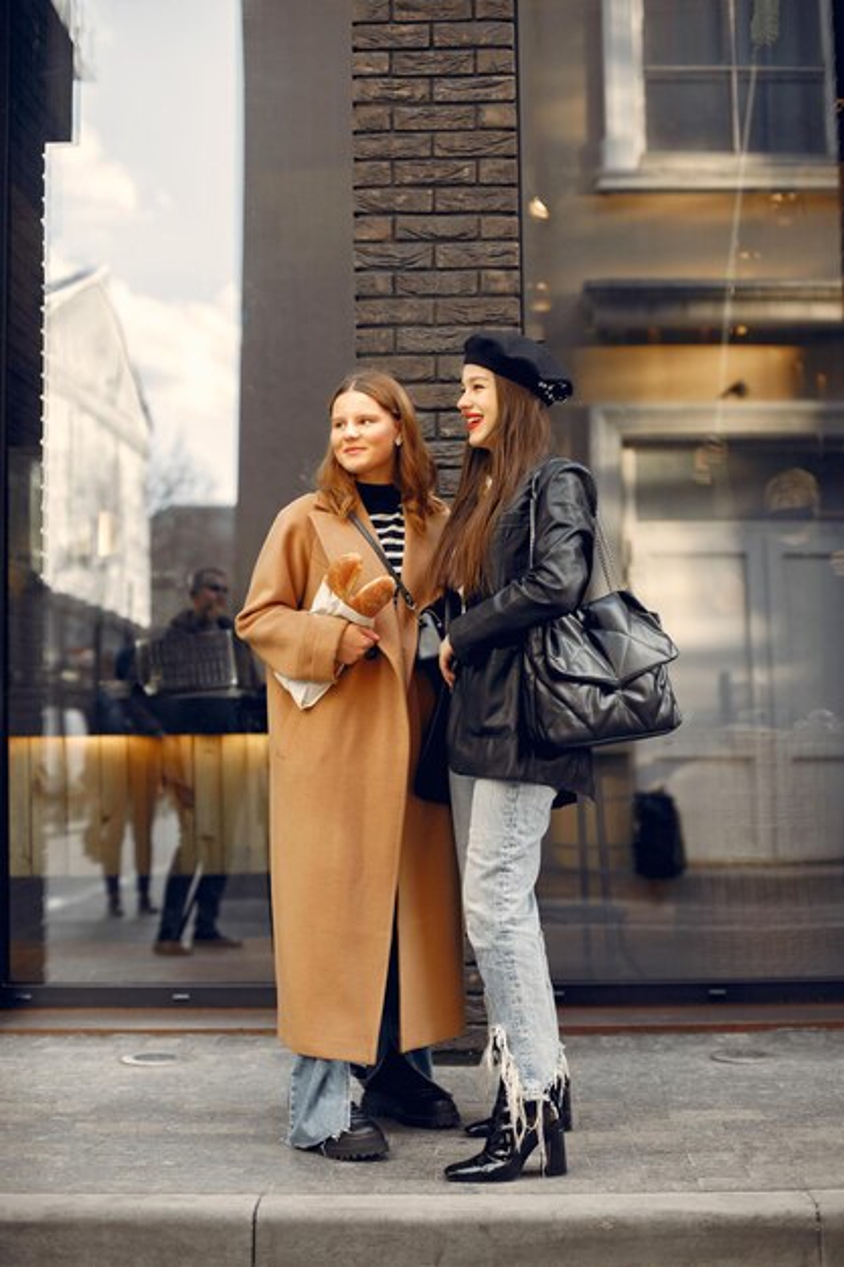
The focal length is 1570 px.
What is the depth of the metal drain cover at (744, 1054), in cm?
541.8
